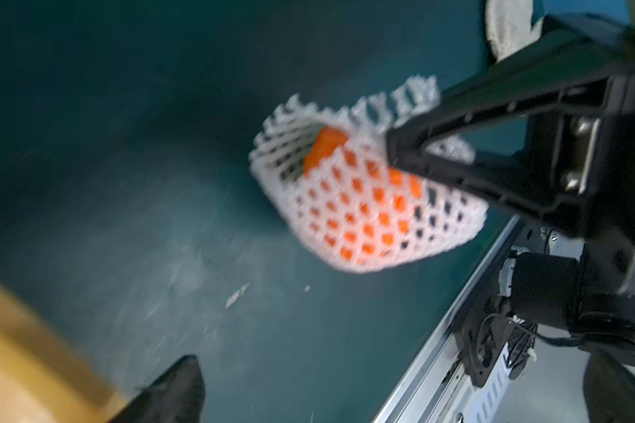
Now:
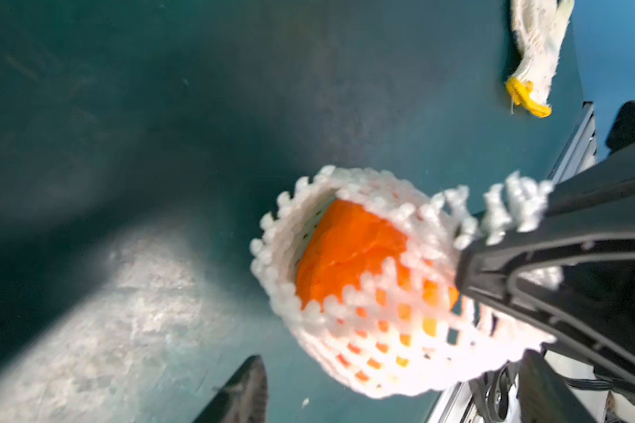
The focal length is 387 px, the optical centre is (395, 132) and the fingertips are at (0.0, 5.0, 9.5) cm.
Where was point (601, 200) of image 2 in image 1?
[480, 85]
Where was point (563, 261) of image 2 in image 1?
[455, 133]
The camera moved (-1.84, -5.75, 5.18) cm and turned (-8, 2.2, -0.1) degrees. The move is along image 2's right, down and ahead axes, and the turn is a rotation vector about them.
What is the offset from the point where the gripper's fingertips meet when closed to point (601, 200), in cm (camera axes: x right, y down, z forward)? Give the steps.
Match in image 1: (480, 85)
Lens distortion: small
With the camera's turn undone = (480, 85) rotated by (8, -2.2, 0.1) degrees = (467, 30)
Shift in y = 30 - 200 = -170 px
Pixels from centre = 30 - 132 = -102 px
Depth = (focal length * move down - pixels from centre * move ahead) / shift = (387 * (-5.75) - (-102) * 5.18) / (-170) = (-2225.25 - (-528.36)) / (-170) = -1696.89 / (-170) = 10.0 cm
Right of the camera: about 5.4 cm
Down from the camera: about 1.6 cm
From the fingertips = (right, down, depth) - fingertips = (5.4, 1.6, 10.0) - (0.0, 5.0, 9.5) = (5.4, -3.4, 0.5) cm
Is that point where the fingertips would close? no
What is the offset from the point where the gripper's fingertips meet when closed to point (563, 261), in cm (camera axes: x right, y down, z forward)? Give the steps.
Match in image 1: (455, 133)
Lens distortion: small
With the camera's turn undone = (455, 133) rotated by (8, -2.2, 0.1) degrees = (440, 79)
Shift in y = 79 - 261 = -182 px
Pixels from centre = 79 - 132 = -53 px
Depth = (focal length * move down - pixels from centre * move ahead) / shift = (387 * (-5.75) - (-53) * 5.18) / (-182) = (-2225.25 - (-274.54)) / (-182) = -1950.71 / (-182) = 10.7 cm
Right of the camera: about 4.7 cm
Down from the camera: about 3.3 cm
From the fingertips = (right, down, depth) - fingertips = (4.7, 3.3, 10.7) - (0.0, 5.0, 9.5) = (4.7, -1.7, 1.2) cm
Is that point where the fingertips would close? no
